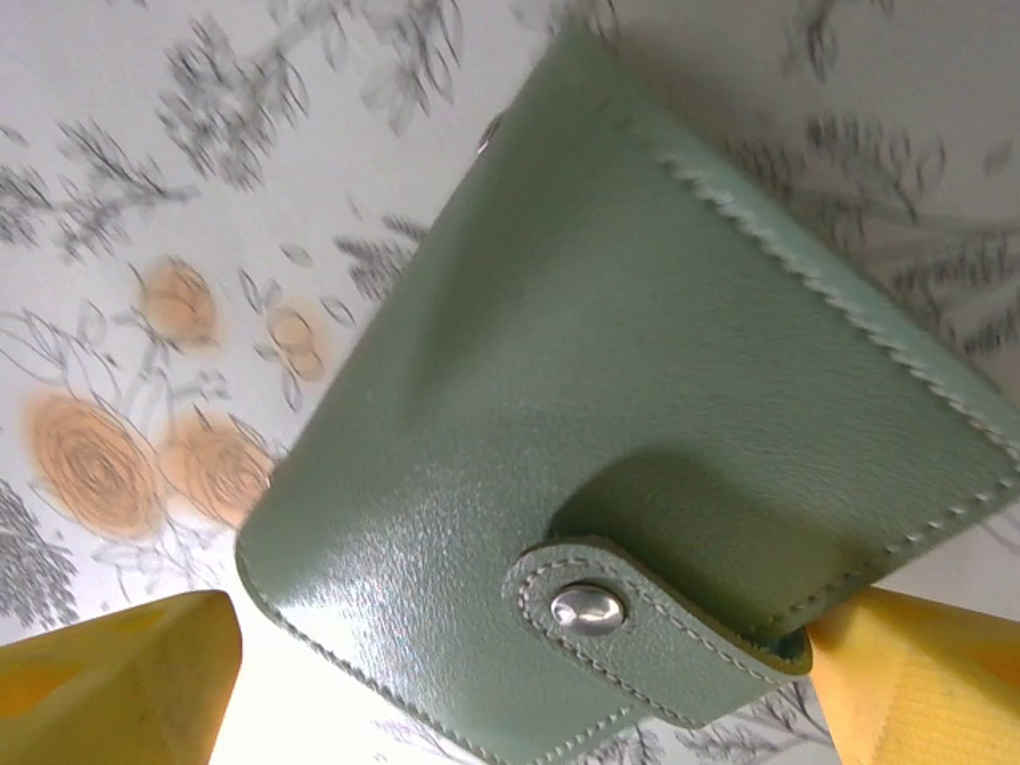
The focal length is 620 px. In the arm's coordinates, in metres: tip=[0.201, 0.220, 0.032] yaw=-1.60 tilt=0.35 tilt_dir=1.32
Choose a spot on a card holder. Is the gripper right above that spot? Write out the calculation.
Card holder: pixel (638, 368)
Where the gripper would land: (522, 619)
Offset right in the picture ~ 0.015 m
Offset up in the picture ~ 0.041 m
Picture right, in the arm's axes = (cos(yaw), sin(yaw)) = (cos(-1.60), sin(-1.60)) = (-0.029, -1.000)
Picture up, in the arm's axes = (-sin(yaw), cos(yaw)) = (1.000, -0.029)
Move = offset right * picture right + offset up * picture up = 0.015 * (-0.029, -1.000) + 0.041 * (1.000, -0.029) = (0.041, -0.016) m
Target = tip + move = (0.201, 0.220) + (0.041, -0.016) = (0.242, 0.204) m
Distance to move = sqrt(0.041**2 + (-0.016)**2) = 0.044 m
Lined up (within 0.02 m)? 0.044 >= 0.02, so no
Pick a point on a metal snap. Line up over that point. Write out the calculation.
Metal snap: pixel (587, 608)
Where the gripper would land: (522, 619)
Offset right in the picture ~ 0.011 m
Offset up in the picture ~ 0.010 m
Picture right, in the arm's axes = (cos(yaw), sin(yaw)) = (cos(-1.60), sin(-1.60)) = (-0.029, -1.000)
Picture up, in the arm's axes = (-sin(yaw), cos(yaw)) = (1.000, -0.029)
Move = offset right * picture right + offset up * picture up = 0.011 * (-0.029, -1.000) + 0.010 * (1.000, -0.029) = (0.010, -0.011) m
Target = tip + move = (0.201, 0.220) + (0.010, -0.011) = (0.211, 0.209) m
Distance to move = sqrt(0.010**2 + (-0.011)**2) = 0.015 m
Already lined up (within 0.02 m)? 0.015 < 0.02, so yes
